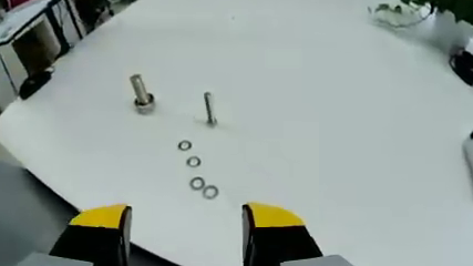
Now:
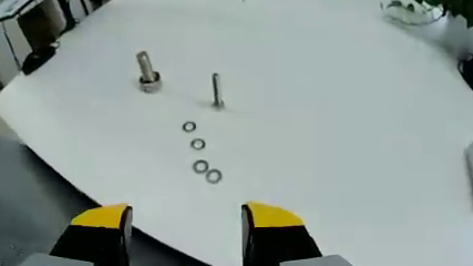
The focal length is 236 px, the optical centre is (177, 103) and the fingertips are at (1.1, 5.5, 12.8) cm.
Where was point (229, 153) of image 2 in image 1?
[225, 168]
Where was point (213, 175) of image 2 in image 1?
[210, 191]
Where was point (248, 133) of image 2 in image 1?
[242, 148]
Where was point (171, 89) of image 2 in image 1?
[165, 109]
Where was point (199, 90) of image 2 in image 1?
[193, 109]
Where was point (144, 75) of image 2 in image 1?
[138, 98]
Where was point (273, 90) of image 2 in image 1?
[265, 103]
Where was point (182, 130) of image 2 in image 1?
[177, 149]
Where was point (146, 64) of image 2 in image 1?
[140, 87]
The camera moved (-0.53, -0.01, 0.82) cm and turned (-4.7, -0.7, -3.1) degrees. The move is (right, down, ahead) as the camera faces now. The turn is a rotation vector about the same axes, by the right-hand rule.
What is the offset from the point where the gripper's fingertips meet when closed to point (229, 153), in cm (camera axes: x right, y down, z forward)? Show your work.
Same point in image 1: (225, 168)
Lens distortion: small
With the camera's turn undone = (225, 168) rotated by (4.7, 0.7, 3.1) degrees = (224, 150)
Shift in x = 224 − 229 = -5 px, too small to triangulate
Depth by eye ≈ 28.1 cm
Right of the camera ≈ 6.5 cm
Down from the camera ≈ 6.2 cm
From the fingertips = (right, down, depth) − fingertips = (6.5, 6.2, 28.1) − (1.1, 5.5, 12.8) = (5.4, 0.7, 15.3) cm
Between the fingers? no
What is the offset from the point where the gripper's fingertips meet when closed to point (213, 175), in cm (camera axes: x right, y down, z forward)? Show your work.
Same point in image 1: (210, 191)
Lens distortion: small
With the camera's turn undone = (210, 191) rotated by (4.7, 0.7, 3.1) degrees = (208, 171)
Shift in x = 208 − 213 = -5 px, too small to triangulate
Depth by eye ≈ 26.5 cm
Right of the camera ≈ 4.3 cm
Down from the camera ≈ 8.5 cm
From the fingertips = (right, down, depth) − fingertips = (4.3, 8.5, 26.5) − (1.1, 5.5, 12.8) = (3.2, 3.0, 13.7) cm
Between the fingers? no
